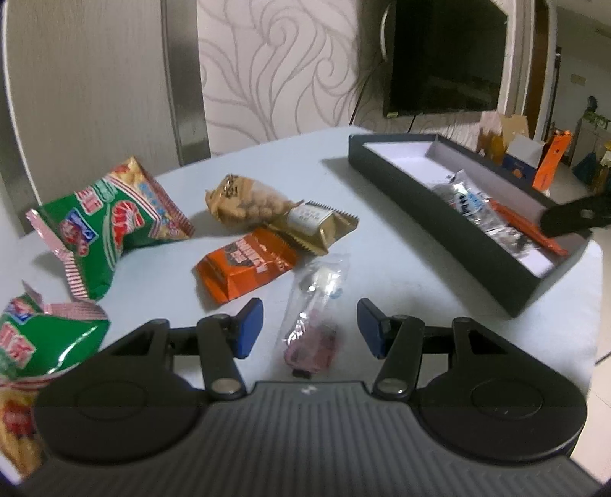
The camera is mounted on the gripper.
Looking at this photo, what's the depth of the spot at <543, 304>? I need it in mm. That's 182 mm.
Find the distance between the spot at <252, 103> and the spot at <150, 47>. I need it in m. Estimated: 0.256 m.
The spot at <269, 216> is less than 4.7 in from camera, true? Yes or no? No
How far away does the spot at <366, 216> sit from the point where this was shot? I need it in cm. I'd say 28.6 cm.
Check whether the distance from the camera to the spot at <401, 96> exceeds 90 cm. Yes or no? No
